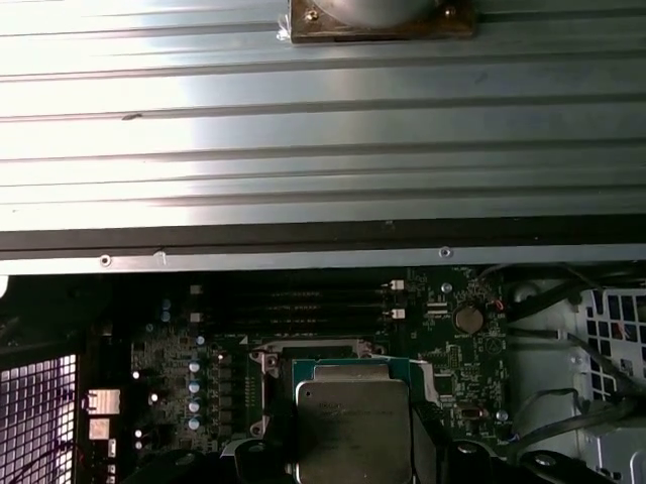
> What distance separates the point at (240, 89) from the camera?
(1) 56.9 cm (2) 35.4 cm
2
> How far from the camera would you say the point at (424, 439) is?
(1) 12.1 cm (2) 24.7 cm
1
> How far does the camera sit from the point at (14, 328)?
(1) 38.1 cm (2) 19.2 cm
2
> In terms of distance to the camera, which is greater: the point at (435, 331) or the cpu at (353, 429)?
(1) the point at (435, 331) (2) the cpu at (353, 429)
1
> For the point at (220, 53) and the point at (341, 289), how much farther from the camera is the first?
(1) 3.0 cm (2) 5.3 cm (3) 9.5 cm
2
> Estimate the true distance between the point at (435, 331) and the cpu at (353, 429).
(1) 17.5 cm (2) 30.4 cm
1
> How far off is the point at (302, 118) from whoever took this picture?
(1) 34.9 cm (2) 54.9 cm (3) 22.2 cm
1
